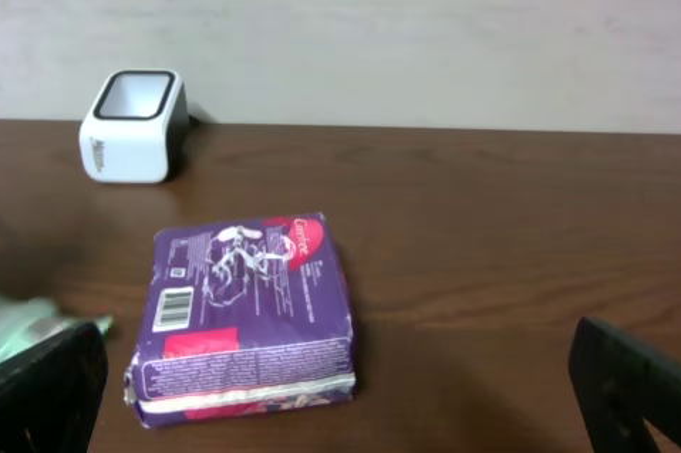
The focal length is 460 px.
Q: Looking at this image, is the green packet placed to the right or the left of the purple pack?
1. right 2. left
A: 2
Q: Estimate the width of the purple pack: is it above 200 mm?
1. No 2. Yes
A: 1
